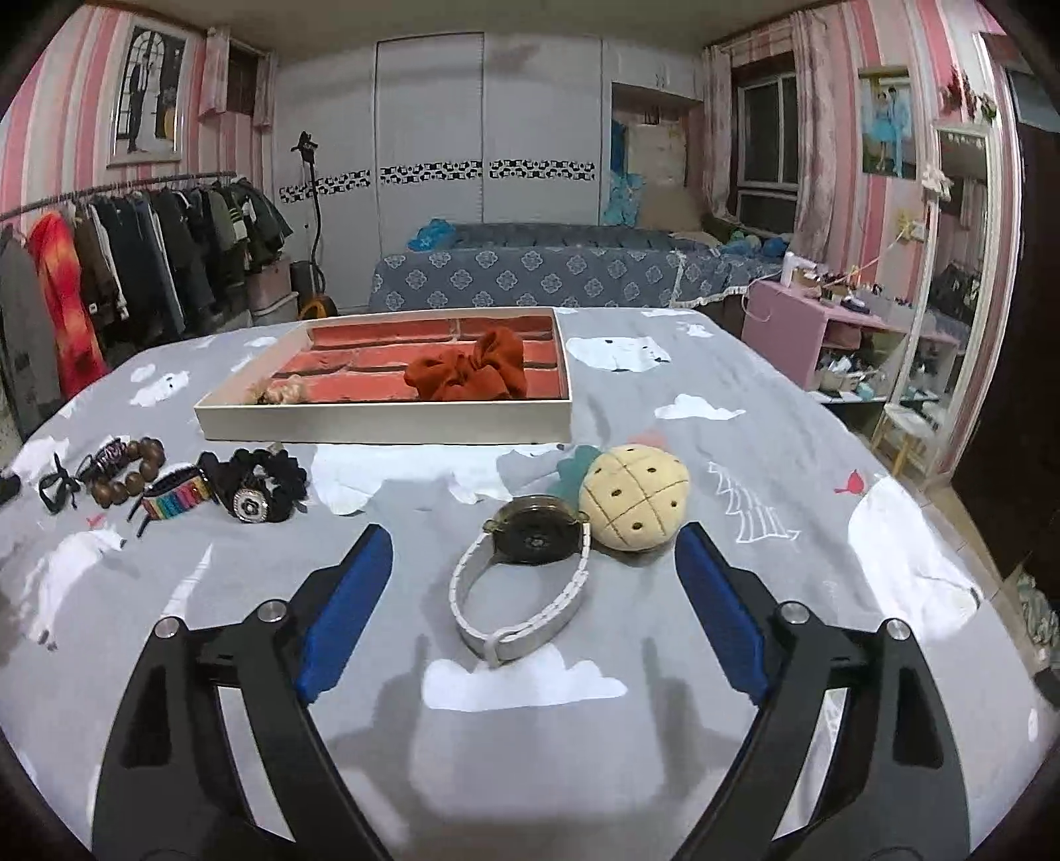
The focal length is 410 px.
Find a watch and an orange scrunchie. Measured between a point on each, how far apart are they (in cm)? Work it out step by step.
Watch: pixel (535, 530), depth ≈ 18.4 cm
Orange scrunchie: pixel (487, 375), depth ≈ 30.1 cm
Gap across the image ≈ 9.1 cm
Depth gap = 30.1 - 18.4 = 11.7 cm
Straight-line distance = √(gap across the image² + depth gap²) = √(9.1² + 11.7²) = 14.8 cm
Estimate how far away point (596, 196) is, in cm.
315.5
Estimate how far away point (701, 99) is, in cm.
259.7
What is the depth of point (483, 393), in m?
0.296
